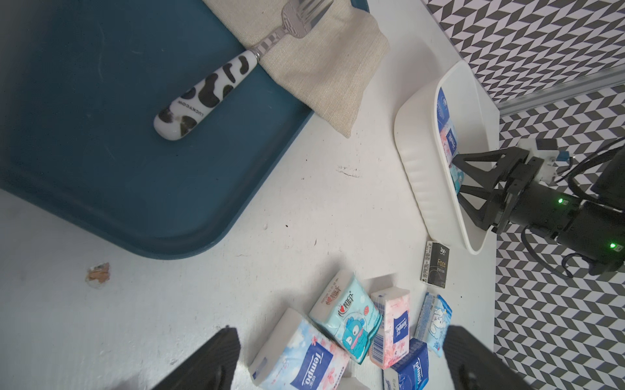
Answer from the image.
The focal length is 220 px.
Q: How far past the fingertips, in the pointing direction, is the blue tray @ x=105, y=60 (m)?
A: 0.080 m
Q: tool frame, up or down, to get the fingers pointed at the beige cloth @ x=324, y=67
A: Up
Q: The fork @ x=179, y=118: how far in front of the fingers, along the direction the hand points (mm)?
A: 78 mm
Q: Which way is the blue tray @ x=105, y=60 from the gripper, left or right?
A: Left
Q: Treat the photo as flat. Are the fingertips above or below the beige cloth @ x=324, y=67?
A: Below
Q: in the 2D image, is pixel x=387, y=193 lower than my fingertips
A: No
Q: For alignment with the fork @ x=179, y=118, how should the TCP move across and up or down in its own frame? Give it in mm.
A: 89 mm to the left, 72 mm up
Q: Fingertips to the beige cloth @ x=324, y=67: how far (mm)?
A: 196 mm
